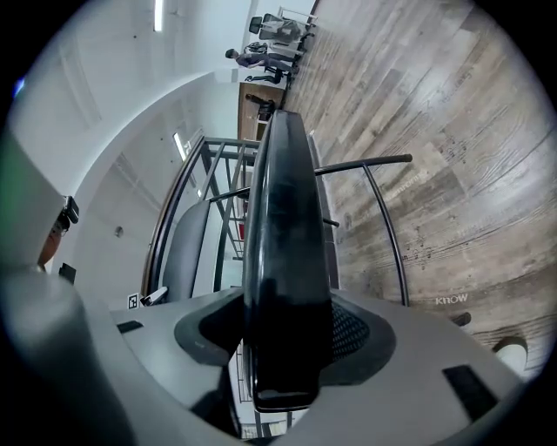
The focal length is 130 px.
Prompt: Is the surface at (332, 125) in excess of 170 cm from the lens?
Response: No

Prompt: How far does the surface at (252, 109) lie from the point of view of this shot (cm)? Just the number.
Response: 341.1

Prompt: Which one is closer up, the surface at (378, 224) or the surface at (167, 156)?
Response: surface at (378, 224)

